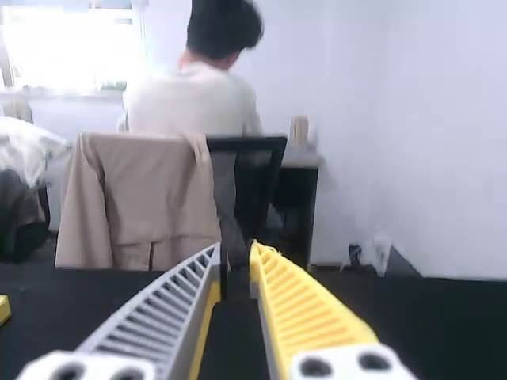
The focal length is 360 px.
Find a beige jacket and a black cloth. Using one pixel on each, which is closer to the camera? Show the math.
Beige jacket: pixel (139, 209), depth: about 78.5 cm
Black cloth: pixel (446, 328), depth: about 57.4 cm
Compare the depths: 57.4 < 78.5
Closer: black cloth
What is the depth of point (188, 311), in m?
0.092
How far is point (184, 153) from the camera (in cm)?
77.6
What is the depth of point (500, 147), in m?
1.044
